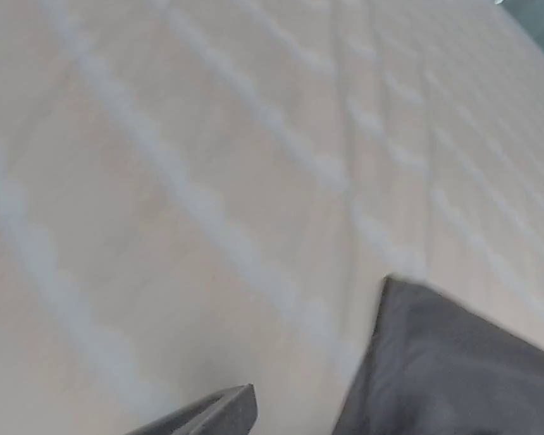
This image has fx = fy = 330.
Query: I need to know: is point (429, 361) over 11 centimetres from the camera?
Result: yes
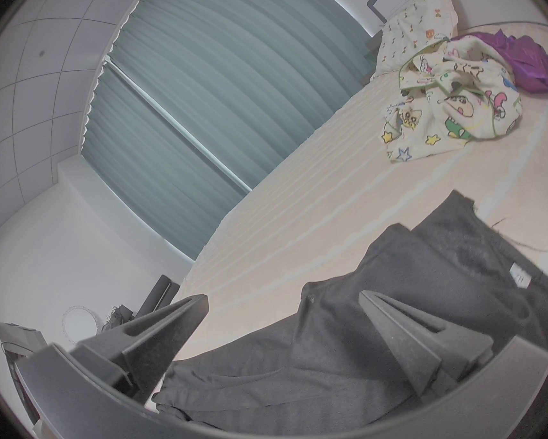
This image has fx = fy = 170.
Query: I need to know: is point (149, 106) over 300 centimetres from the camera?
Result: no
